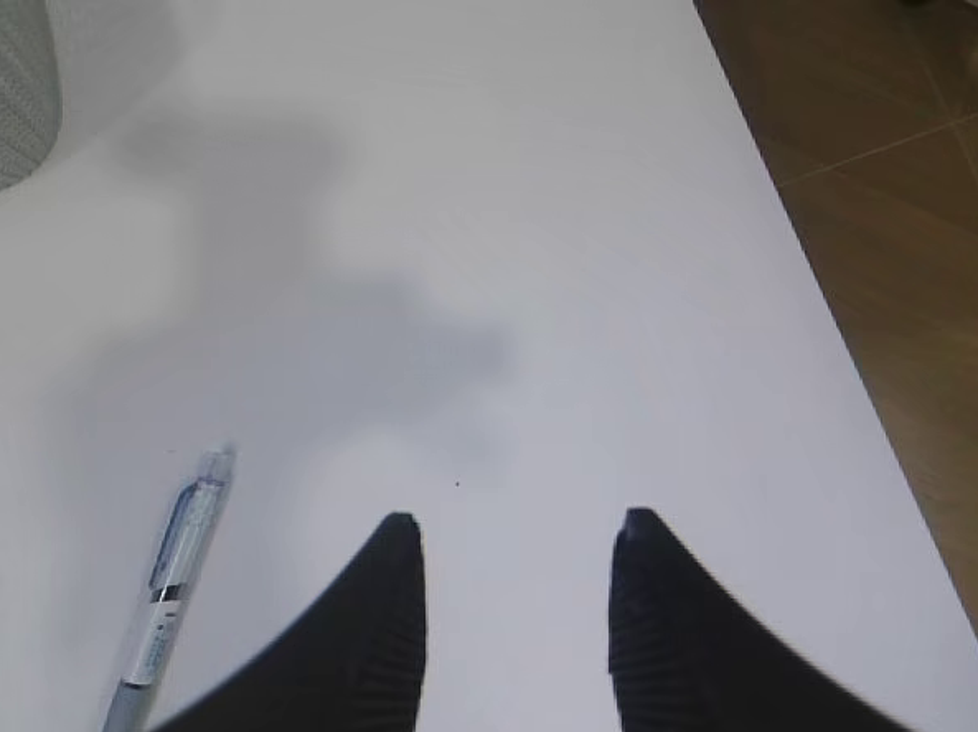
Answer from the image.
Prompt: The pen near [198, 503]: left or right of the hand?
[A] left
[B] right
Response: A

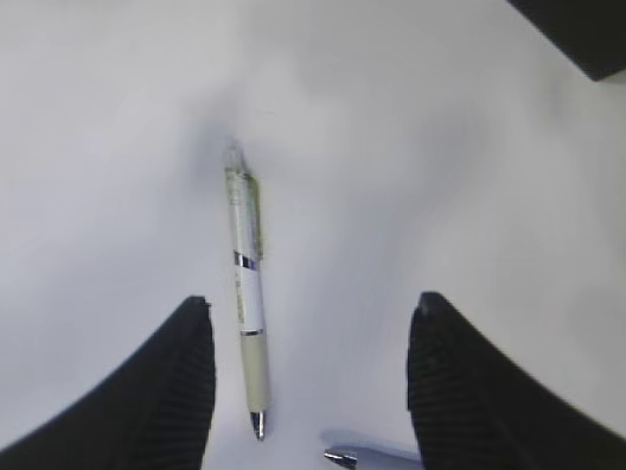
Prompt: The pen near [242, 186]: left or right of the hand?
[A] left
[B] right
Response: A

